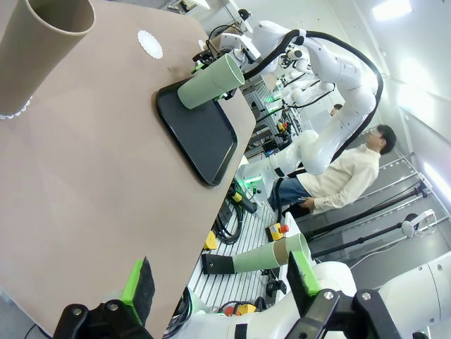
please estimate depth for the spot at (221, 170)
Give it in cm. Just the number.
67.2
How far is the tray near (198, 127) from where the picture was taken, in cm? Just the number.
66.0
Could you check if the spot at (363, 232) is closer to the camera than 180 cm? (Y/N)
N
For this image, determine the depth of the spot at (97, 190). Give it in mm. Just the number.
325
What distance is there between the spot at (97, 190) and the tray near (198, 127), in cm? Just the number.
38.1
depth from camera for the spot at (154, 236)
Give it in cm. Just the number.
38.9
